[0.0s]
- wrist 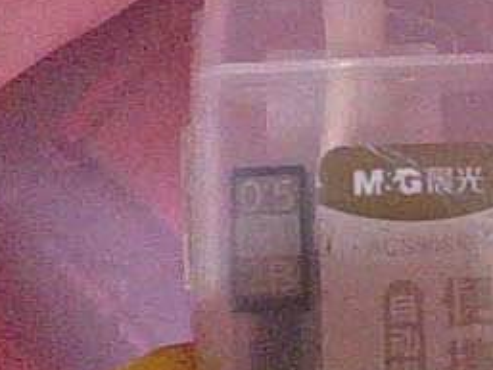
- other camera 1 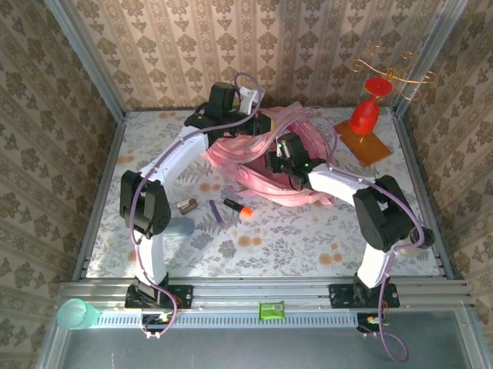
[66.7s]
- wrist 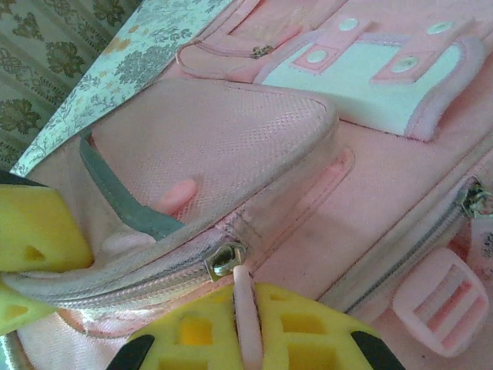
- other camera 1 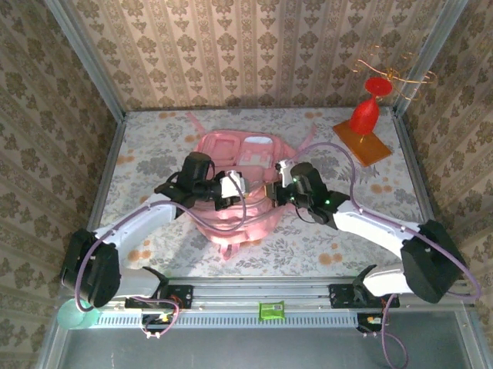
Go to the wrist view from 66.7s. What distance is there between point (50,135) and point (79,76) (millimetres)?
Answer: Best guess: 174 mm.
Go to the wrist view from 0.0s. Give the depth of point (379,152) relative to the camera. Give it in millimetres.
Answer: Close to 82 mm.
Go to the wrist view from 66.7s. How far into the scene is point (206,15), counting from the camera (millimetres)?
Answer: 467 mm from the camera.
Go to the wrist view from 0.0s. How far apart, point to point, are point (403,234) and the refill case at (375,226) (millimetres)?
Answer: It's about 3 mm.
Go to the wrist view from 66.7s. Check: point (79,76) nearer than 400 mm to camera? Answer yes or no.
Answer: no
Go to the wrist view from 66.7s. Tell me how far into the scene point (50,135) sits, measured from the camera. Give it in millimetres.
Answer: About 507 mm from the camera.
